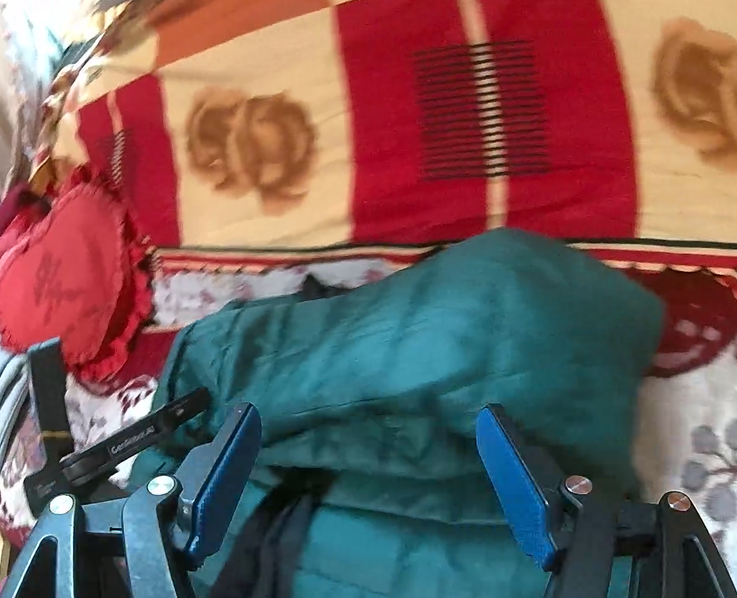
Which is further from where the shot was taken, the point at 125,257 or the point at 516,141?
the point at 125,257

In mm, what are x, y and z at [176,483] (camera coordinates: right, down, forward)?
(-44, 42, 70)

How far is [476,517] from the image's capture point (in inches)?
6.98

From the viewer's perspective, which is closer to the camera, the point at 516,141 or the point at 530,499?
the point at 530,499

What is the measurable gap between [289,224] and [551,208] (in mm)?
270

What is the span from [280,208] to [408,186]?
150 mm

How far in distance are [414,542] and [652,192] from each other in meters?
0.331

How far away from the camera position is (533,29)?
0.250 m

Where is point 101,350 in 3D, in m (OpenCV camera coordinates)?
(-0.472, 0.087, 0.535)

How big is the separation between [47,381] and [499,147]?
1.299 ft

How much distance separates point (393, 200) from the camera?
1.146 ft

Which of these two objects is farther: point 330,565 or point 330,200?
point 330,200

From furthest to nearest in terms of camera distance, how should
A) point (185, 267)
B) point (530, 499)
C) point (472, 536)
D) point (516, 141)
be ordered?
point (185, 267) > point (516, 141) > point (472, 536) > point (530, 499)

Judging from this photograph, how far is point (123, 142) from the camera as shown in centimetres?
45.8

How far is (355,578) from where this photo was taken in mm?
174

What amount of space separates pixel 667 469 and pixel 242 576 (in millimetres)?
291

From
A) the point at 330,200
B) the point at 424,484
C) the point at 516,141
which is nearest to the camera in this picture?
the point at 424,484

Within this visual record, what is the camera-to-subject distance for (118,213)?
1.729 feet

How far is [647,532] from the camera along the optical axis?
5.3cm

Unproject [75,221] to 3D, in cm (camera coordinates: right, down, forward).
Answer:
(-51.7, -14.3, 50.3)

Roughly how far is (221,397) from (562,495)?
26.6 centimetres

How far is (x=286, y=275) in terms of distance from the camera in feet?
1.430

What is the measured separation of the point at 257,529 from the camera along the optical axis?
0.702ft
